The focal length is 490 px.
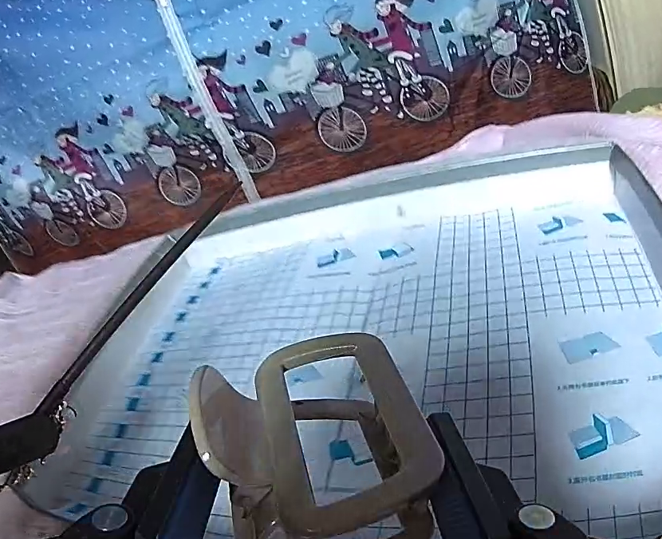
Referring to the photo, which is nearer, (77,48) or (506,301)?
(506,301)

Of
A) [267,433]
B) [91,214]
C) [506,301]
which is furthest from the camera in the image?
[91,214]

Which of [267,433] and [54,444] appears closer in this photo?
[267,433]

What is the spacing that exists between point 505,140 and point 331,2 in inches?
21.37

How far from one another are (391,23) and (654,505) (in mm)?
859

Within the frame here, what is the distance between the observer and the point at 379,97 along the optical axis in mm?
886

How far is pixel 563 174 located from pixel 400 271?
0.124m

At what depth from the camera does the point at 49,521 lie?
22.0cm

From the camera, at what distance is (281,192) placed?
1.010m

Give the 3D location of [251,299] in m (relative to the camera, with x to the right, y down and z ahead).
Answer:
(-0.053, 0.019, 0.323)

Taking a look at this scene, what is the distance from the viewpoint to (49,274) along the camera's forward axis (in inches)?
20.33

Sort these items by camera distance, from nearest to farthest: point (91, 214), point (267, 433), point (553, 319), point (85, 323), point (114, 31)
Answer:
1. point (267, 433)
2. point (553, 319)
3. point (85, 323)
4. point (114, 31)
5. point (91, 214)

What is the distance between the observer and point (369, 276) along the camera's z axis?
0.299 meters

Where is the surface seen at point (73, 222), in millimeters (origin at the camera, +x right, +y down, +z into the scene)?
(-615, -120, 1060)

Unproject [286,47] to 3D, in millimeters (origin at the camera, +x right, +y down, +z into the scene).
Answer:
(-79, -410, 838)

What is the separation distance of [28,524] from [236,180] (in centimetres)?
85.0

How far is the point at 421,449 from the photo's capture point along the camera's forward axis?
0.095 meters

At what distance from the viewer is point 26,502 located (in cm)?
22.3

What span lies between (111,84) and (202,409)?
0.978 meters

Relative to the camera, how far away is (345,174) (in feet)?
3.210

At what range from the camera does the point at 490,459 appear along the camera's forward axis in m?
0.173

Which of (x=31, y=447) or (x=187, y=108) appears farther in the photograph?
(x=187, y=108)

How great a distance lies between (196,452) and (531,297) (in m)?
0.191
